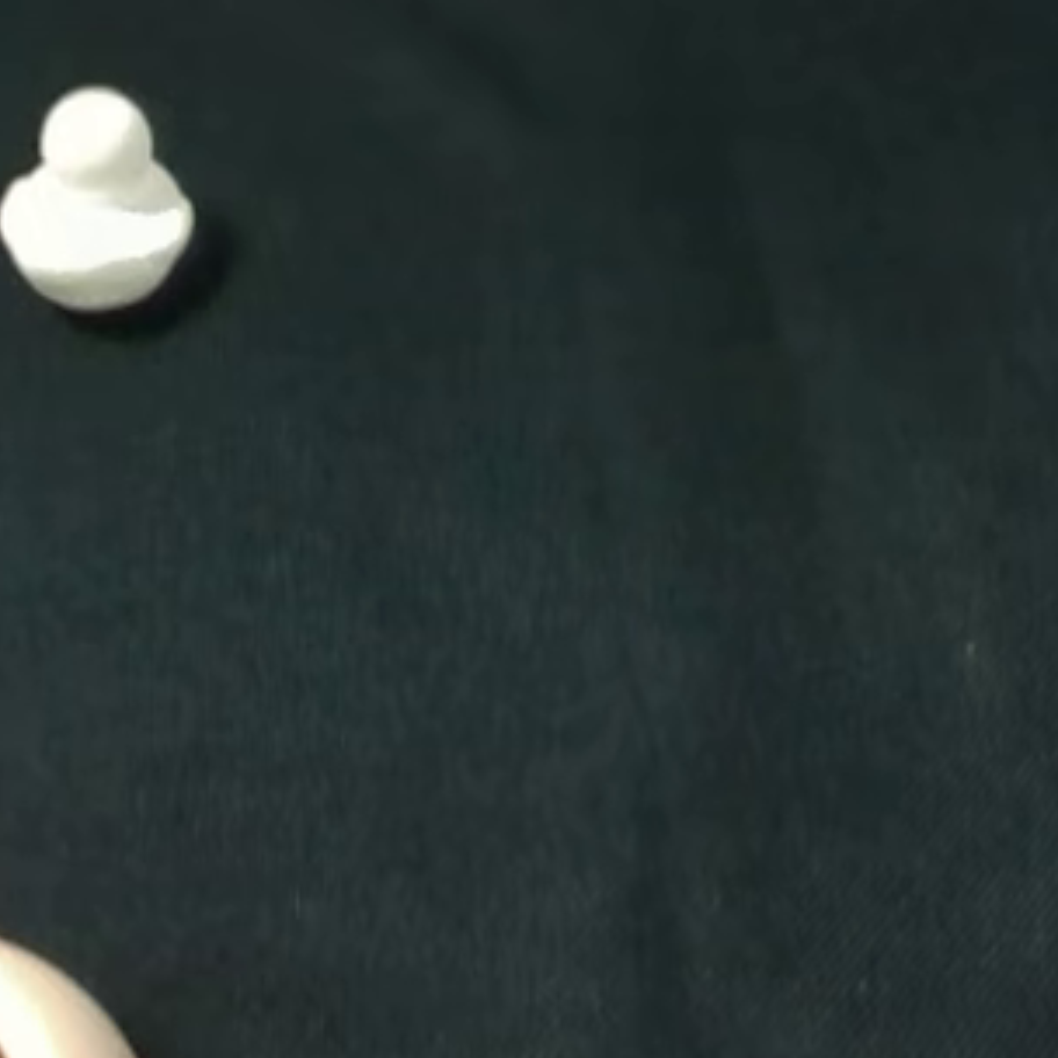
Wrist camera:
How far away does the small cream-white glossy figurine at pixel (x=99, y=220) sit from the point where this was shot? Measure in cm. About 51.2 centimeters
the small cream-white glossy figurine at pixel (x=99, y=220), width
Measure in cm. About 4.2 centimeters
